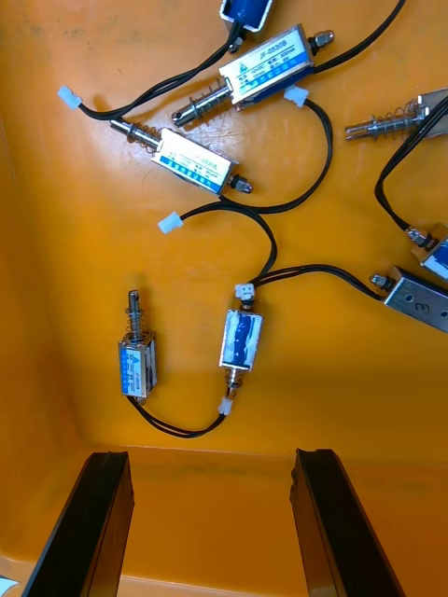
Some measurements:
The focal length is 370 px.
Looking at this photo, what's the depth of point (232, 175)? approx. 142 millimetres
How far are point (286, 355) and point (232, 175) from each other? approx. 87 millimetres
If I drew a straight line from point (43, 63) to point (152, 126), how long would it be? approx. 53 millimetres
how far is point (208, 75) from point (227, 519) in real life approx. 190 millimetres
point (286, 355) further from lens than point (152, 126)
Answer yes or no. yes
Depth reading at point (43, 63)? approx. 152 millimetres
